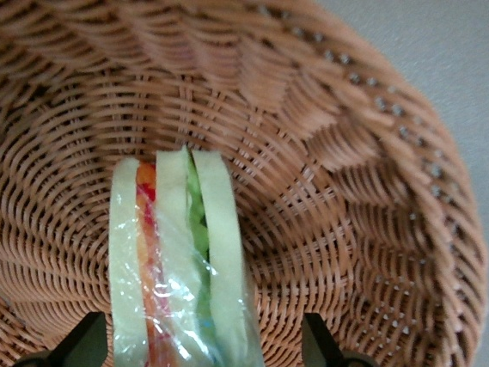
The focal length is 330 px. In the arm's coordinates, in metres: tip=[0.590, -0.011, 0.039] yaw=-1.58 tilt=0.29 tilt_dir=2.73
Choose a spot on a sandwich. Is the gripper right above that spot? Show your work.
Sandwich: pixel (180, 292)
Spot straight below the gripper: (214, 286)
Offset right in the image ≈ -0.002 m
Offset up in the image ≈ 0.041 m
Image right, in the arm's axes = (cos(yaw), sin(yaw)) = (cos(-1.58), sin(-1.58)) = (-0.009, -1.000)
Image up, in the arm's axes = (-sin(yaw), cos(yaw)) = (1.000, -0.009)
Move = offset right * image right + offset up * image up = -0.002 * (-0.009, -1.000) + 0.041 * (1.000, -0.009) = (0.041, 0.002) m
Target = tip + move = (0.590, -0.011) + (0.041, 0.002) = (0.631, -0.009) m
Distance to move = sqrt(0.041^2 + 0.002^2) = 0.041 m
Lined up (within 0.02 m)? 0.041 >= 0.02, so no
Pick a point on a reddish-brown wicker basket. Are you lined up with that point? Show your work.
Reddish-brown wicker basket: pixel (358, 215)
Spot straight below the gripper: (214, 286)
Offset right in the image ≈ 0.070 m
Offset up in the image ≈ 0.050 m
Image right, in the arm's axes = (cos(yaw), sin(yaw)) = (cos(-1.58), sin(-1.58)) = (-0.009, -1.000)
Image up, in the arm's axes = (-sin(yaw), cos(yaw)) = (1.000, -0.009)
Move = offset right * image right + offset up * image up = 0.070 * (-0.009, -1.000) + 0.050 * (1.000, -0.009) = (0.049, -0.070) m
Target = tip + move = (0.590, -0.011) + (0.049, -0.070) = (0.639, -0.081) m
Distance to move = sqrt(0.049^2 + (-0.070)^2) = 0.085 m
Lined up (within 0.02 m)? 0.085 >= 0.02, so no
